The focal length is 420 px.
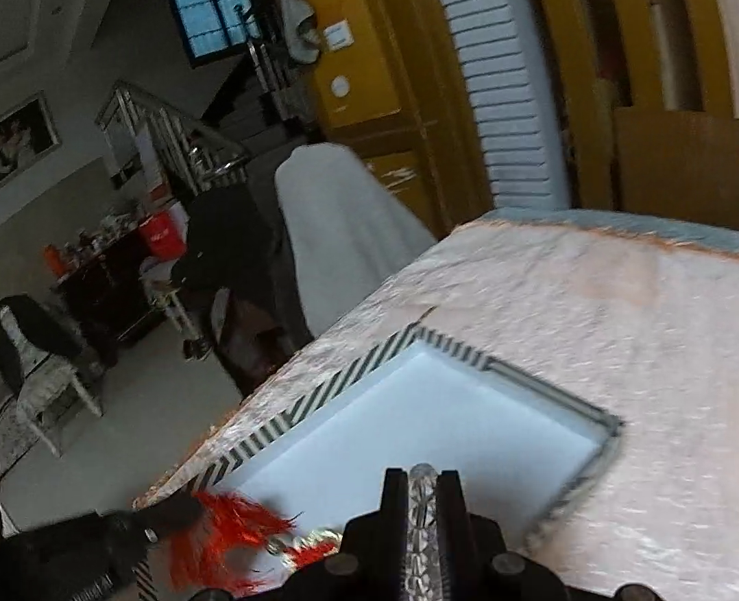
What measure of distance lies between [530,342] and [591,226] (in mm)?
289

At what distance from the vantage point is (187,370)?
2363 millimetres

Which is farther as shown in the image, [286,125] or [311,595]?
[286,125]

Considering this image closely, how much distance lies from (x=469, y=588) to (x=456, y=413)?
0.269 m

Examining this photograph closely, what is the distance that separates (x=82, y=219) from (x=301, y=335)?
352.8cm

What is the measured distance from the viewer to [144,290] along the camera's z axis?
10.382ft

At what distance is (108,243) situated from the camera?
2976mm

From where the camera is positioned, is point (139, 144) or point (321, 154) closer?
point (321, 154)

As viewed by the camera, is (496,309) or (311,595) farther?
(496,309)

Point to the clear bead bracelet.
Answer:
(423, 543)

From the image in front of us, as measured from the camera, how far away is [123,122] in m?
2.873

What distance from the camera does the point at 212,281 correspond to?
103.3 centimetres

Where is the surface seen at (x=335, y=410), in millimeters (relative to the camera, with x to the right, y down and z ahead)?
(-32, 99, 373)

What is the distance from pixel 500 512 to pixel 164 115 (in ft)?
9.601

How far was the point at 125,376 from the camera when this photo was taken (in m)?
2.694

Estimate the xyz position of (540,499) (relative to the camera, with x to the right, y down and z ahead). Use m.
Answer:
(0.110, 0.126, 0.233)

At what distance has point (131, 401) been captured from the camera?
232.0cm

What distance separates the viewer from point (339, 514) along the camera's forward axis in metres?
0.276
